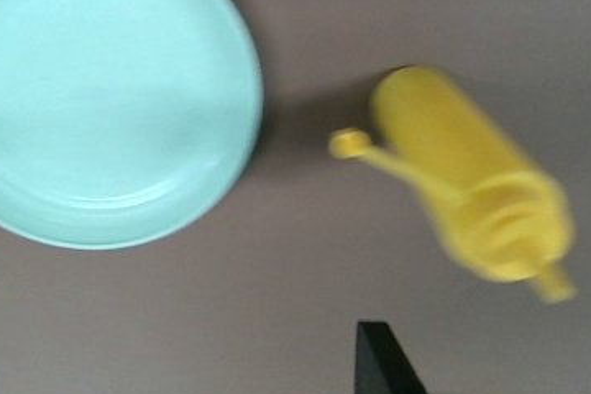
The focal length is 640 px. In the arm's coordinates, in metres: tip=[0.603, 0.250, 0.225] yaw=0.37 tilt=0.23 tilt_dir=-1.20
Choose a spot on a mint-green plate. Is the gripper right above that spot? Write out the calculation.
Mint-green plate: pixel (82, 82)
Going straight down, the gripper lands at: (194, 76)
Error right in the image ~ -0.066 m
Error up in the image ~ -0.003 m
Image right, in the arm's axes = (cos(yaw), sin(yaw)) = (cos(0.37), sin(0.37)) = (0.932, 0.362)
Image up, in the arm's axes = (-sin(yaw), cos(yaw)) = (-0.362, 0.932)
Move = error right * image right + error up * image up = -0.066 * (0.932, 0.362) + (-0.003) * (-0.362, 0.932) = (-0.060, -0.027) m
Target = tip + move = (0.603, 0.250) + (-0.060, -0.027) = (0.543, 0.223) m
Distance to move = sqrt((-0.060)**2 + (-0.027)**2) = 0.066 m
Lined up (within 0.02 m)? 0.066 >= 0.02, so no
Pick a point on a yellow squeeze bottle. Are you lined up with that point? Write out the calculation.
Yellow squeeze bottle: pixel (476, 176)
Going straight down, the gripper lands at: (194, 76)
Error right in the image ~ 0.119 m
Error up in the image ~ -0.006 m
Image right, in the arm's axes = (cos(yaw), sin(yaw)) = (cos(0.37), sin(0.37)) = (0.932, 0.362)
Image up, in the arm's axes = (-sin(yaw), cos(yaw)) = (-0.362, 0.932)
Move = error right * image right + error up * image up = 0.119 * (0.932, 0.362) + (-0.006) * (-0.362, 0.932) = (0.113, 0.037) m
Target = tip + move = (0.603, 0.250) + (0.113, 0.037) = (0.716, 0.287) m
Distance to move = sqrt(0.113**2 + 0.037**2) = 0.119 m
Lined up (within 0.02 m)? 0.119 >= 0.02, so no
